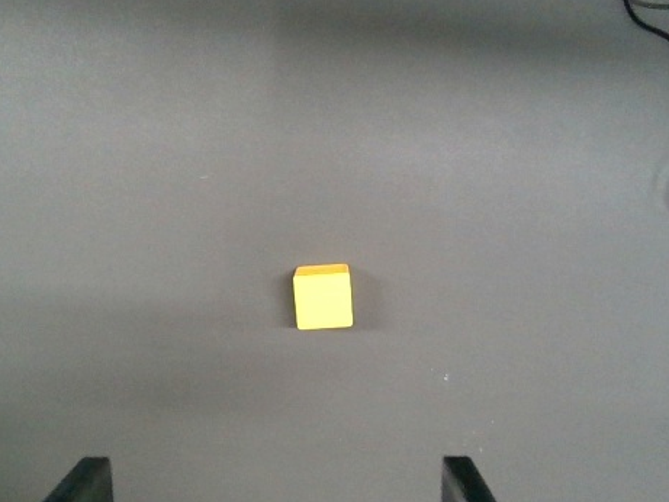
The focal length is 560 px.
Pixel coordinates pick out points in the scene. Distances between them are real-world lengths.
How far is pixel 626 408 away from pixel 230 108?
0.490 m

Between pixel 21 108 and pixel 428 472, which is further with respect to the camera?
pixel 428 472

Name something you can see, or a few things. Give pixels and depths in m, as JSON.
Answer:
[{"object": "block", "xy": [322, 298], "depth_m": 0.494}]

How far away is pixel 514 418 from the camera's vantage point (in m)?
0.571

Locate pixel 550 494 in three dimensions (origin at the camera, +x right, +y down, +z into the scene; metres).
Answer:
(0.225, 0.253, 0.583)

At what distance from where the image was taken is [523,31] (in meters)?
0.523

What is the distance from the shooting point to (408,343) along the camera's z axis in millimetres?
558

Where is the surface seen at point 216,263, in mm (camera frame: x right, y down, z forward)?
(-115, 12, 543)

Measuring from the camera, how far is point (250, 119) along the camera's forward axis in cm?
52.7

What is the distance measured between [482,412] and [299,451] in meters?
0.191

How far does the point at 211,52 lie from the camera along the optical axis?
0.518 m

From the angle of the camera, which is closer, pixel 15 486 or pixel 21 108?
pixel 21 108

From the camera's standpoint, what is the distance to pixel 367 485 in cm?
57.7

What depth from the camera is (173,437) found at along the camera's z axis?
22.28 inches

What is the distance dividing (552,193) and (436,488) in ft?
1.046

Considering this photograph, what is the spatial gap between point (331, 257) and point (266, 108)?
15.3cm

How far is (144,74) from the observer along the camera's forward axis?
51.9cm
